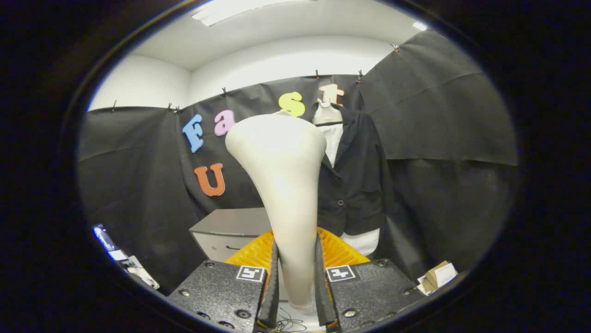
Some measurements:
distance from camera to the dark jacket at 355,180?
About 56.0 cm.
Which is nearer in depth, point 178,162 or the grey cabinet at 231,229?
The grey cabinet at 231,229.
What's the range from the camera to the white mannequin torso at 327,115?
About 58.9 cm.
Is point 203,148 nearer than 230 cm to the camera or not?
Yep.
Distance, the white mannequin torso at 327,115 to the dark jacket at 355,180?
About 33.0 cm.
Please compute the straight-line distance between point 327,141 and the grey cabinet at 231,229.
About 60.8 cm.
